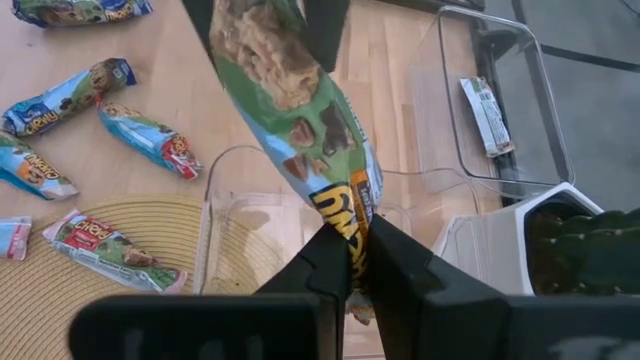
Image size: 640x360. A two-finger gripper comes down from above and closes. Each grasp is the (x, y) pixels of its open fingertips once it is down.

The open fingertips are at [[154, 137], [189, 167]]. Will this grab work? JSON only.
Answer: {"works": false, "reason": "too_narrow"}

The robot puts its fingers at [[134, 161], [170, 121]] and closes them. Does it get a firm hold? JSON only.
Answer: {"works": true}

